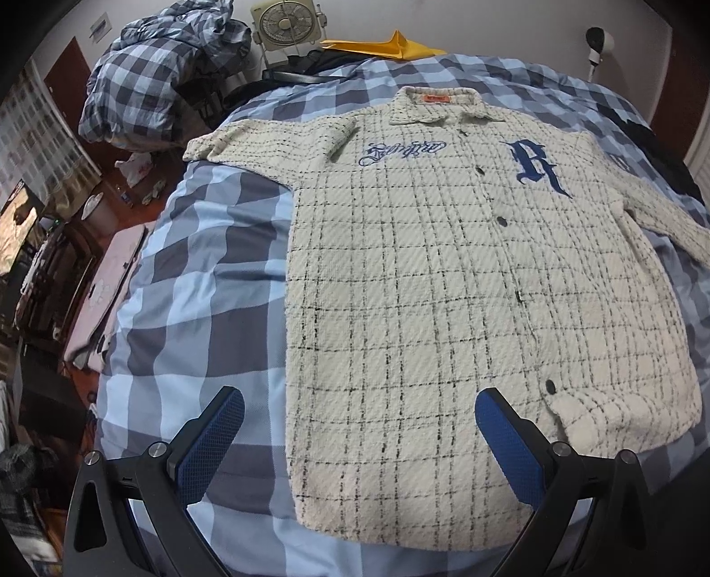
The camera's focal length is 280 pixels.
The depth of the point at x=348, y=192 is 362 mm.
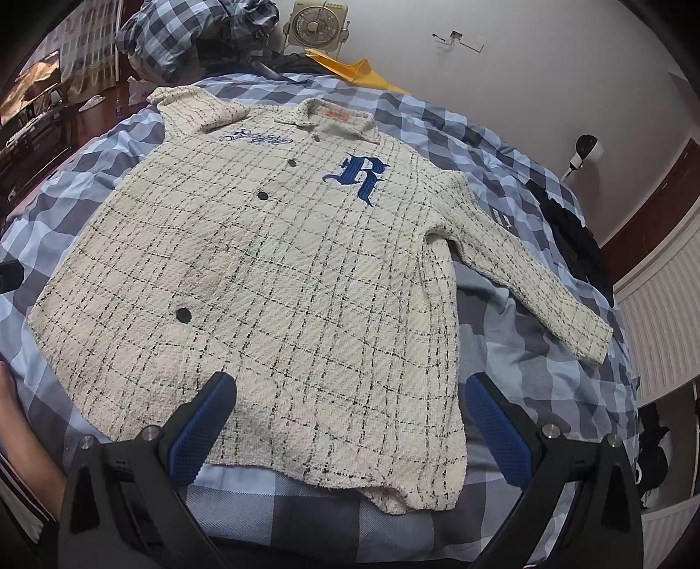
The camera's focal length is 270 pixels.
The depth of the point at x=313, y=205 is 354 mm.
